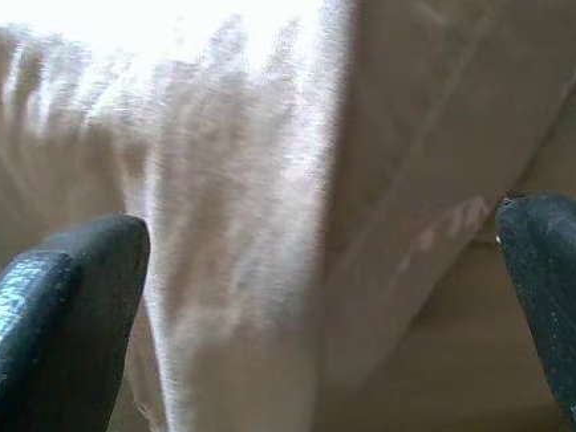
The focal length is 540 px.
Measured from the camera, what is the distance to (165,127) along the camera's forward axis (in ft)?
0.430

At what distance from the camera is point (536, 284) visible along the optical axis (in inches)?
3.34

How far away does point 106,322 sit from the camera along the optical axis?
0.082m

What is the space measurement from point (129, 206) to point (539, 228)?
0.104m

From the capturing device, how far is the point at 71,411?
0.071m

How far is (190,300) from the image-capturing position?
13.7 centimetres

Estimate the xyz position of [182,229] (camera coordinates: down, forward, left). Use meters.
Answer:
(0.003, 0.134, 0.026)

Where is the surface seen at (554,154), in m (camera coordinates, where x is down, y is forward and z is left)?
(-0.022, 0.180, -0.094)

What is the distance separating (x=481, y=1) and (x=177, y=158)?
84 mm

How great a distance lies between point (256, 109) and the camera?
0.125 meters

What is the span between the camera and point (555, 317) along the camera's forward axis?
3.11 inches

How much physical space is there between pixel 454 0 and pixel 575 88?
0.078 meters

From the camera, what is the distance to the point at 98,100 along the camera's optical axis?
0.460 ft

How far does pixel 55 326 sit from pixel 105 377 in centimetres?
2.0

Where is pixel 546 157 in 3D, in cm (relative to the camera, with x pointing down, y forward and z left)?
(-2.1, 18.0, -9.1)

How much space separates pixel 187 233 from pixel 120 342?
0.047 meters

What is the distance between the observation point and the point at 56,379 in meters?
0.067

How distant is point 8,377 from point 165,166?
78mm
